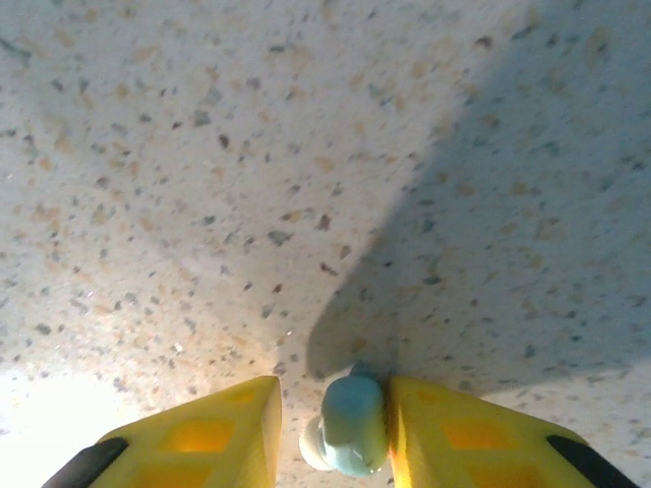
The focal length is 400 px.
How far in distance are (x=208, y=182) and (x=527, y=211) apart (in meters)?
0.060

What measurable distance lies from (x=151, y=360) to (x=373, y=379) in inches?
2.21

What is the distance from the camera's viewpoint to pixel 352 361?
91 millimetres

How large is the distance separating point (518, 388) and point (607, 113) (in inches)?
2.27

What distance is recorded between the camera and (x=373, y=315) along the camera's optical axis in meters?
0.085

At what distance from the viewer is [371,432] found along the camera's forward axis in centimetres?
8.4

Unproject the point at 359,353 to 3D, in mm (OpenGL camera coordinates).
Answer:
(7, -24, -89)

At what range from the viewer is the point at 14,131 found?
0.263 feet

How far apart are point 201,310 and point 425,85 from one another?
0.066 meters

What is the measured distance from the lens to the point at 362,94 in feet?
0.220

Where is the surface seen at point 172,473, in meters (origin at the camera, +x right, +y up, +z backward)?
(-0.023, -0.033, -0.058)

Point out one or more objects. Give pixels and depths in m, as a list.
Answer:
- speckled tabletop (203,154): 0.076 m

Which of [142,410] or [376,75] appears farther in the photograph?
[142,410]

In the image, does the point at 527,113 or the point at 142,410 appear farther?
the point at 142,410

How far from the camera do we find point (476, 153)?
68mm

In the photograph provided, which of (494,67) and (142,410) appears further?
(142,410)

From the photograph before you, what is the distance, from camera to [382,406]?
8.8 cm

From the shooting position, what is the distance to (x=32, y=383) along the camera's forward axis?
11.1cm
